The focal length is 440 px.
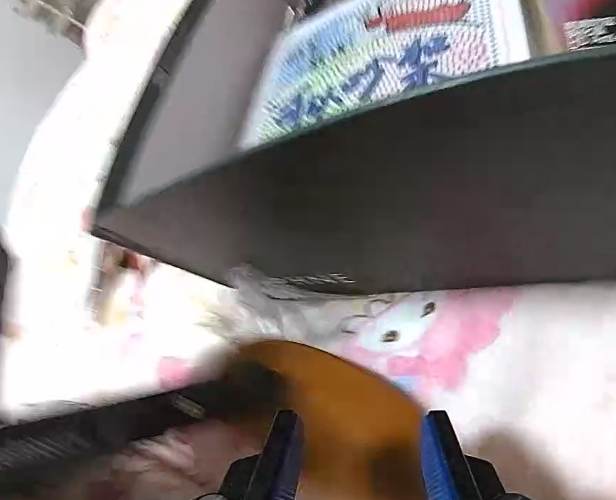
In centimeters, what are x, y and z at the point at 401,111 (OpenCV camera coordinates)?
(1.8, -2.9, 8.5)

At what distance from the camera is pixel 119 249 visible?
362mm

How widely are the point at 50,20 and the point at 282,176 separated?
2738 mm

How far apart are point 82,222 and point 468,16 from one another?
1.554 feet

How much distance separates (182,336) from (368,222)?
17.7cm

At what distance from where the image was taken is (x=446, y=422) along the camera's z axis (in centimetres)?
10.1

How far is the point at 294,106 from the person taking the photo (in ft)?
0.743

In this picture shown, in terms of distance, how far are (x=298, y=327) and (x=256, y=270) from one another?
0.033m

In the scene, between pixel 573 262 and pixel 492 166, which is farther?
pixel 573 262

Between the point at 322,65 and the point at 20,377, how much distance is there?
0.549 m

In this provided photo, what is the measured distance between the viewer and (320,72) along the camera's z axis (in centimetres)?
22.2

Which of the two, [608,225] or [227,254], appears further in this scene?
[227,254]

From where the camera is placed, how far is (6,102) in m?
1.886

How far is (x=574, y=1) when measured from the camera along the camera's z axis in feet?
0.431

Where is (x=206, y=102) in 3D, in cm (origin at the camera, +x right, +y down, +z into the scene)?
(-6.2, -9.0, 25.1)

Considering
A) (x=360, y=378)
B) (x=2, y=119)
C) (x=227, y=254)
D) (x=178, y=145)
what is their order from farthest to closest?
(x=2, y=119)
(x=178, y=145)
(x=227, y=254)
(x=360, y=378)

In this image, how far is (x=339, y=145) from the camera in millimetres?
102

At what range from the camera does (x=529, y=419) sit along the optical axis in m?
0.118

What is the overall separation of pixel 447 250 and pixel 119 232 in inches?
5.50

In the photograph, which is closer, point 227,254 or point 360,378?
point 360,378

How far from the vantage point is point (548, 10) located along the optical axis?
5.46 inches

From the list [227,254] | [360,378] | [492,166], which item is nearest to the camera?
[492,166]

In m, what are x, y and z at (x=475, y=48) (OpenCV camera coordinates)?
(0.065, -0.085, 0.157)
